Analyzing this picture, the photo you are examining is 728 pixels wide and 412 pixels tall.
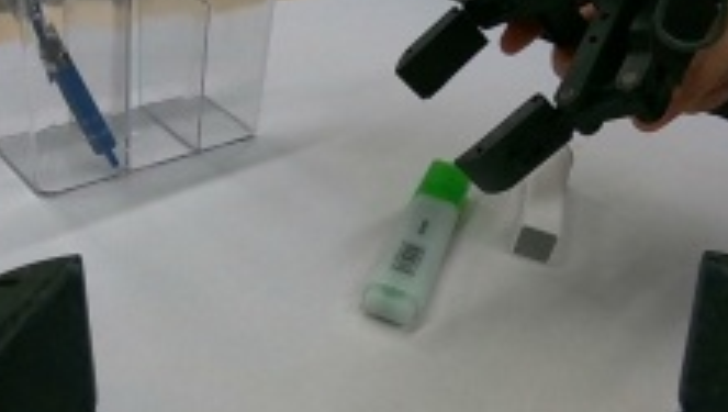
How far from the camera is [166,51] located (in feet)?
1.058

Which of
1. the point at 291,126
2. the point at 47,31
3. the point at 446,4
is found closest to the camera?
the point at 47,31

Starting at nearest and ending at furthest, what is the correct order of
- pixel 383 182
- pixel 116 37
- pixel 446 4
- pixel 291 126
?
pixel 116 37, pixel 383 182, pixel 291 126, pixel 446 4

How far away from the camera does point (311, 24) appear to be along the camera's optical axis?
56.6 centimetres

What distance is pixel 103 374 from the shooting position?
0.240 m

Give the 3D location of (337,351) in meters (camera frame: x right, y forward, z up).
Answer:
(-0.010, 0.273, -0.056)

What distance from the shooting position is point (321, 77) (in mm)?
486

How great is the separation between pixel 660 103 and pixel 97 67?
222 millimetres

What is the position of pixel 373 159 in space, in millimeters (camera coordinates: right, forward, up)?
(5, 405, 26)

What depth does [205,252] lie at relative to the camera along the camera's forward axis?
0.307 meters

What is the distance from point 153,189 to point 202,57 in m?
0.067

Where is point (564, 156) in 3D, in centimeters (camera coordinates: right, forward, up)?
(10.9, 39.7, 2.7)

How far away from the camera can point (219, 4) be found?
33.1 centimetres

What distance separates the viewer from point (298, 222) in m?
0.340

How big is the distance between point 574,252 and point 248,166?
172 mm

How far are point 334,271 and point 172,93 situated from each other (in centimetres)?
11.6

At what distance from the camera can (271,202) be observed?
349 millimetres

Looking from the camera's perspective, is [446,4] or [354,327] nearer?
[354,327]

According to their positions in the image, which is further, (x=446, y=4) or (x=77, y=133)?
(x=446, y=4)

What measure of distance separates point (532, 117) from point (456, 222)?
87mm

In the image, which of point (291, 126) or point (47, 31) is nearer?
point (47, 31)

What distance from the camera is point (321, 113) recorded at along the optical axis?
1.440 ft

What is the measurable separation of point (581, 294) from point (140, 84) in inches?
8.83
